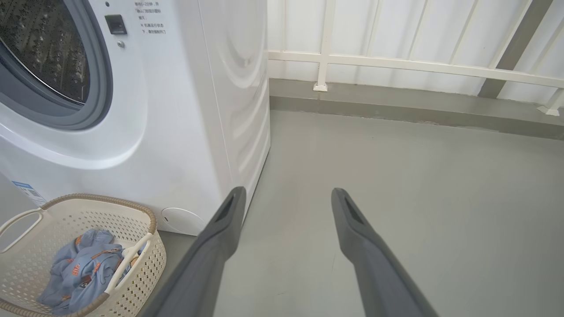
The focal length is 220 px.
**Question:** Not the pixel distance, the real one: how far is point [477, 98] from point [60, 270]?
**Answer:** About 157.2 cm apart.

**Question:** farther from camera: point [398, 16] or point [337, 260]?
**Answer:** Probably point [398, 16].

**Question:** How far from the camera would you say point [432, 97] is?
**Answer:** Somewhere near 97.9 cm.

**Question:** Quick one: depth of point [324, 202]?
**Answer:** About 59.0 cm from the camera.

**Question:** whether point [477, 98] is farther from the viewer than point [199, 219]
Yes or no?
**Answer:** Yes

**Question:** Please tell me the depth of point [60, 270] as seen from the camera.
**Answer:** I'd say 41.1 cm.

